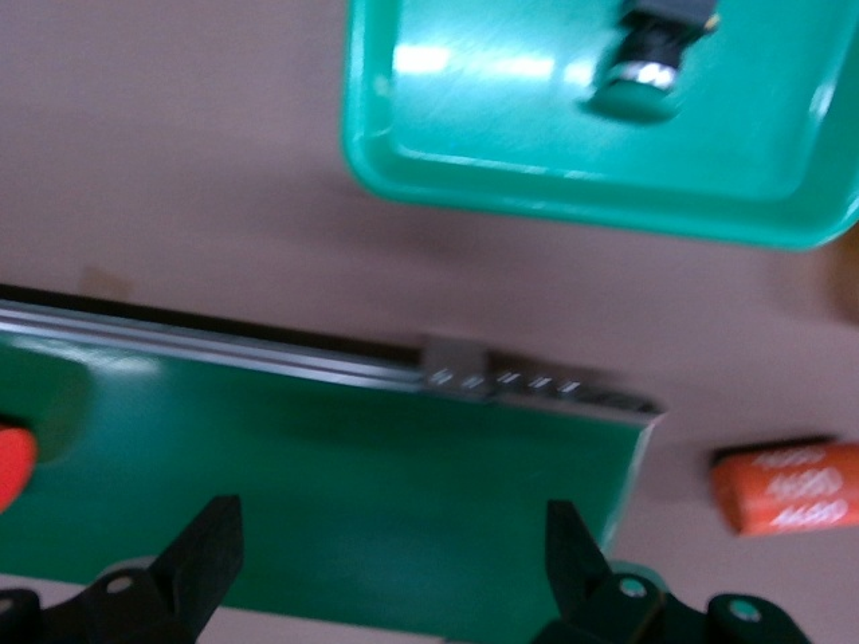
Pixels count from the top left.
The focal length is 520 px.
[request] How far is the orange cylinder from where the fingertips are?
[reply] 25.7 centimetres
